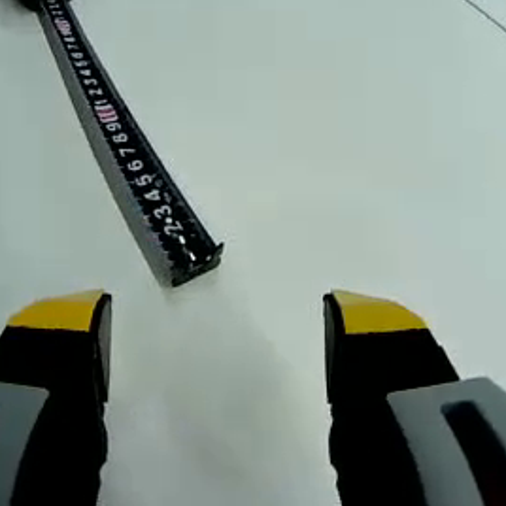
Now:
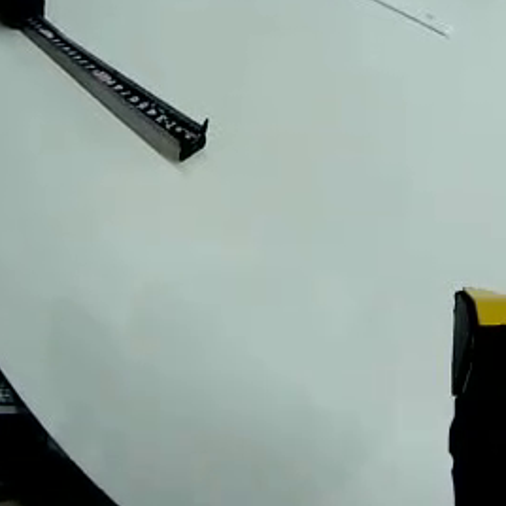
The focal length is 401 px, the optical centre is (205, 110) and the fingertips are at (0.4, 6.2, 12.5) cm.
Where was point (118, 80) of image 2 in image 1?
[126, 122]
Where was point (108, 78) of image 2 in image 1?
[113, 118]
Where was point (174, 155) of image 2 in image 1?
[166, 277]
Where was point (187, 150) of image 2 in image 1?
[186, 273]
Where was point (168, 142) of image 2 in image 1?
[163, 254]
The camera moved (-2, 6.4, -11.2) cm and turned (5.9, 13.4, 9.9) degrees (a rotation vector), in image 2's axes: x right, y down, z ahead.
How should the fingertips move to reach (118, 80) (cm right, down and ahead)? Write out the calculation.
Same point in image 1: (126, 122)
Lens distortion: small
Corrected for the turn = (126, 122) rotated by (-5.9, -13.4, -9.9) degrees = (28, 189)
Shift in y = 189 - 80 = 109 px
Pixels from centre = 189 - 110 = 79 px
Depth = (focal length * move down - pixels from centre * move ahead) / shift = (401 * 6.4 - 79 * (-11.2)) / 109 = (2566.4 - (-884.8)) / 109 = 3451.2 / 109 = 31.7 cm
Right of the camera = (x - centre x) * depth / focal length = (118 - 205) * 31.7 / 401 = -6.9 cm
Down from the camera = (y - centre y) * depth / focal length = (80 - 110) * 31.7 / 401 = -2.4 cm
Offset = (right, down, depth) - fingertips = (-6.9, -2.4, 31.7) - (0.4, 6.2, 12.5) = (-7.3, -8.6, 19.2) cm
Between the fingers? no
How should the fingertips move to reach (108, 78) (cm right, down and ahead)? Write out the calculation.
Same point in image 1: (113, 118)
Lens distortion: small
Corrected for the turn = (113, 118) rotated by (-5.9, -13.4, -9.9) degrees = (12, 188)
Shift in y = 188 - 78 = 110 px
Pixels from centre = 188 - 110 = 78 px
Depth = (focal length * move down - pixels from centre * move ahead) / shift = (401 * 6.4 - 78 * (-11.2)) / 110 = (2566.4 - (-873.6)) / 110 = 3440 / 110 = 31.3 cm
Right of the camera = (x - centre x) * depth / focal length = (108 - 205) * 31.3 / 401 = -7.6 cm
Down from the camera = (y - centre y) * depth / focal length = (78 - 110) * 31.3 / 401 = -2.5 cm
Offset = (right, down, depth) - fingertips = (-7.6, -2.5, 31.3) - (0.4, 6.2, 12.5) = (-8.0, -8.7, 18.8) cm
Between the fingers? no
